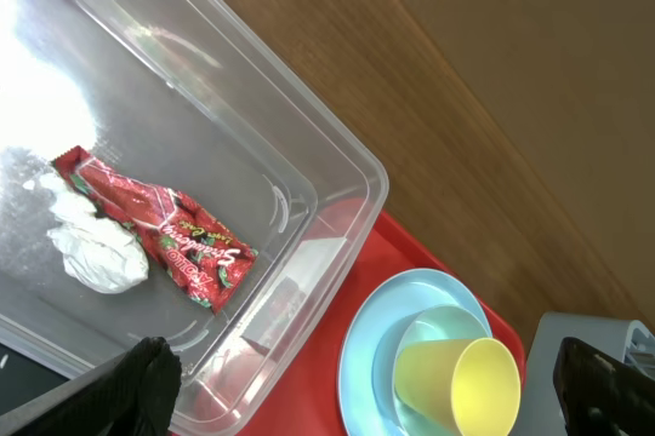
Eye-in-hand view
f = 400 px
Q1. What's the forward offset of the white tissue at pixel column 106, row 260 from the fingertips along the tool axis?
a. 42 mm
b. 120 mm
c. 202 mm
d. 71 mm
A1. b

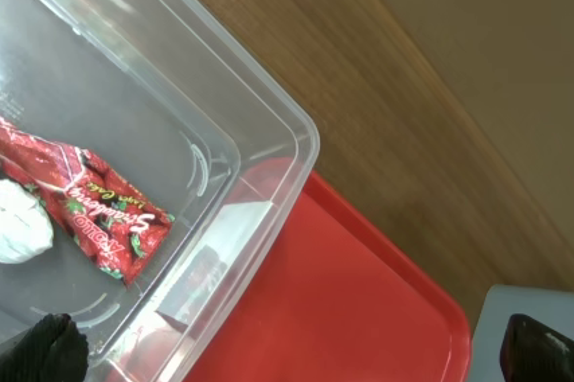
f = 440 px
Q2. What's the forward offset of the red wrapper at pixel column 118, row 226 from the fingertips along the tool axis?
a. 69 mm
b. 163 mm
c. 106 mm
d. 251 mm
A2. b

